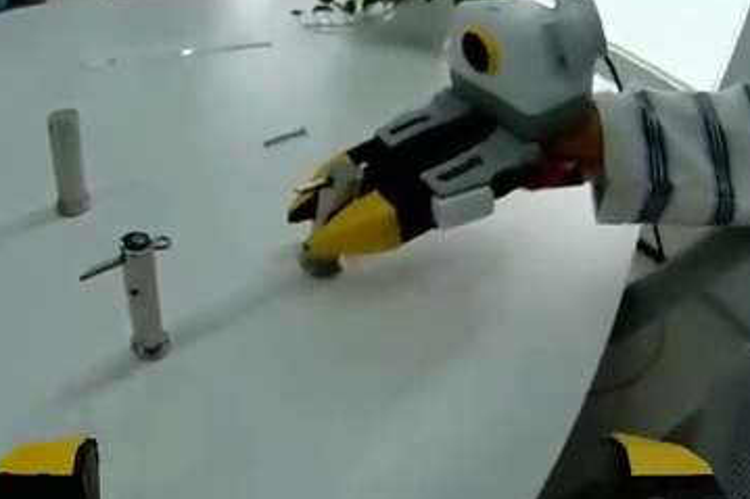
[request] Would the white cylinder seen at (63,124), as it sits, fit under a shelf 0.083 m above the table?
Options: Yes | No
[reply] Yes
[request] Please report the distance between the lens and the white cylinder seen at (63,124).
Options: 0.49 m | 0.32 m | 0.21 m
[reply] 0.21 m
